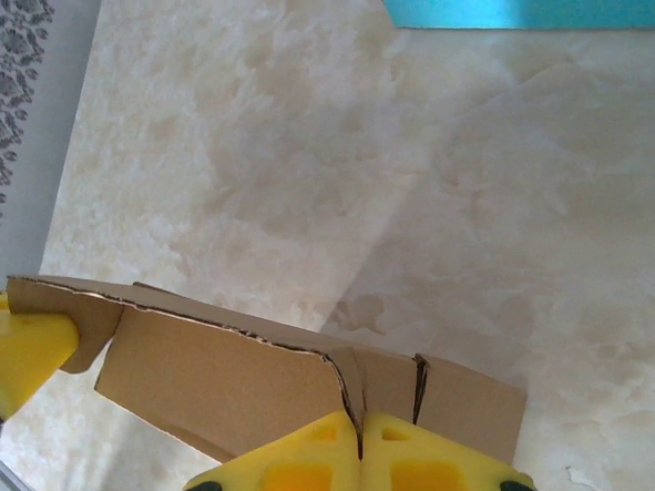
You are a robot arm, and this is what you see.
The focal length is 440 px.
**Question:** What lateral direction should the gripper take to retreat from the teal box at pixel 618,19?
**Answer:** left

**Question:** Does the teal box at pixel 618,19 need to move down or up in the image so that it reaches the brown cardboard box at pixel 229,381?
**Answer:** down

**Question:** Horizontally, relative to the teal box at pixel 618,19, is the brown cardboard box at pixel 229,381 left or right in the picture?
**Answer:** left

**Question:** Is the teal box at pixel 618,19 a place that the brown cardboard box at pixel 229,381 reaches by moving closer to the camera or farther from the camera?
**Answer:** farther

